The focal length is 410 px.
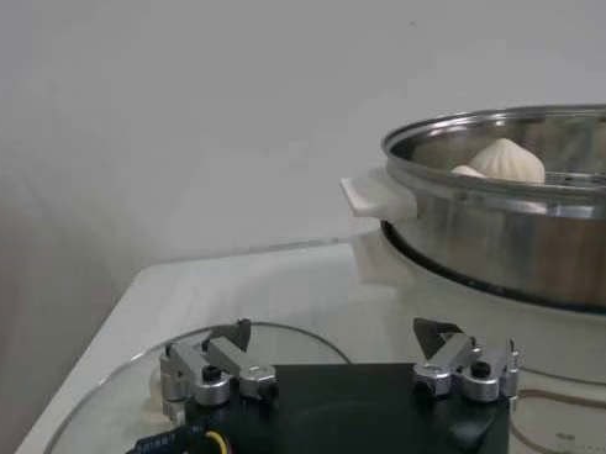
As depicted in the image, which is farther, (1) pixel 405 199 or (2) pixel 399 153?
(2) pixel 399 153

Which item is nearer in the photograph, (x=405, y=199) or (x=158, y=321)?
(x=405, y=199)

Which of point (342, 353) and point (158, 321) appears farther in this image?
point (158, 321)

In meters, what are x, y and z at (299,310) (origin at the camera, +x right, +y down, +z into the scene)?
(-0.004, 0.105, 0.513)

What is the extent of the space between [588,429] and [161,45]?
62.6 centimetres

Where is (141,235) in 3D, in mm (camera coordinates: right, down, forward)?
(-268, 13, 678)

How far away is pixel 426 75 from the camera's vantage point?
593mm

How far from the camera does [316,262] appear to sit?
0.630 meters

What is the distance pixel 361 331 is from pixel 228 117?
0.365 meters

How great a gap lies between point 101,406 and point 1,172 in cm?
44.0

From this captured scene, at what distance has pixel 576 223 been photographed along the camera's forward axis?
20.8 centimetres

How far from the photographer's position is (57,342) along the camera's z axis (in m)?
0.753

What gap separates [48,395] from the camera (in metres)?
0.801

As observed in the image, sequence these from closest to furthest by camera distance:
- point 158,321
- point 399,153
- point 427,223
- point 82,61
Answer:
1. point 427,223
2. point 399,153
3. point 158,321
4. point 82,61

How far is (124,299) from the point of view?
58.6 centimetres

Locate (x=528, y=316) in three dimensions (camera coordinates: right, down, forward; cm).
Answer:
(13.8, 5.4, 24.2)

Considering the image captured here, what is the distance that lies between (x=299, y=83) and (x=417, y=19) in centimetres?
18.7

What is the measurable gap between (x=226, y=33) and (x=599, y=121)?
46.8 centimetres

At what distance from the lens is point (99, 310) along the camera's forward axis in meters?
0.730

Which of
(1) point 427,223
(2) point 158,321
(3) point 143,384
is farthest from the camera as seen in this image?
(2) point 158,321

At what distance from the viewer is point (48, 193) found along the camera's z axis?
2.119ft

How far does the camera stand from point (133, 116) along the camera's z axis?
606 millimetres

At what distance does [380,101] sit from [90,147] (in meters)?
0.444
